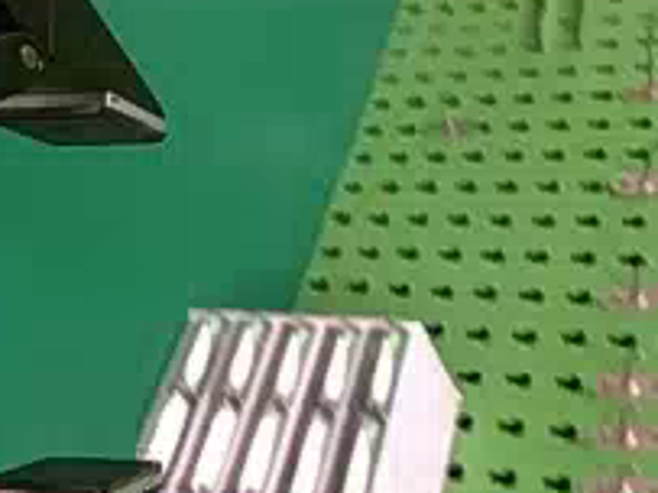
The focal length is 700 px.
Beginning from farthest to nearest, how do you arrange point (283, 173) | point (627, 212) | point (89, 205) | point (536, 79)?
point (536, 79) → point (283, 173) → point (627, 212) → point (89, 205)

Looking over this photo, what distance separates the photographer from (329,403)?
0.546 metres

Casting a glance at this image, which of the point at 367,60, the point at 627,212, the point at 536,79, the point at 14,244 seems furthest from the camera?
the point at 367,60

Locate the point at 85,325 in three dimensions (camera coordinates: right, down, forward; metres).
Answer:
(-0.178, 0.061, 0.564)

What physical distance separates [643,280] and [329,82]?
44.9 cm

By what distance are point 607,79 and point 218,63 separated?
0.479 metres

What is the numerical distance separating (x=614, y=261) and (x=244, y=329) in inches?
15.00

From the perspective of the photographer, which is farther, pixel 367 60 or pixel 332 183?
pixel 367 60

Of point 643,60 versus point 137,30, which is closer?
point 137,30

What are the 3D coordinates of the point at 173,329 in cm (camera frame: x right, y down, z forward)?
(-13.3, 7.4, 64.7)

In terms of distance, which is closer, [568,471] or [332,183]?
[568,471]

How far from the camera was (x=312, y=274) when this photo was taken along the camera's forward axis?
2.760ft

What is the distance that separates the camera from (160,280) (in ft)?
2.075

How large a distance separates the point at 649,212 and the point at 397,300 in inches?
11.54

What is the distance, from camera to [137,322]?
23.99 inches

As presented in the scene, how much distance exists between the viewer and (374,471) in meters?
0.500

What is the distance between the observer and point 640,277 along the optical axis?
0.676m

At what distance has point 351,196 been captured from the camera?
89.5cm

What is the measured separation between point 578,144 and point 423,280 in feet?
0.832

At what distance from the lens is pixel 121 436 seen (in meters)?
0.588

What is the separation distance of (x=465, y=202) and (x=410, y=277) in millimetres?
117

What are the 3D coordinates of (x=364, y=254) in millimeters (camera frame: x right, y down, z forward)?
(45, 10, 848)

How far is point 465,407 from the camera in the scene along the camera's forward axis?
2.186 ft
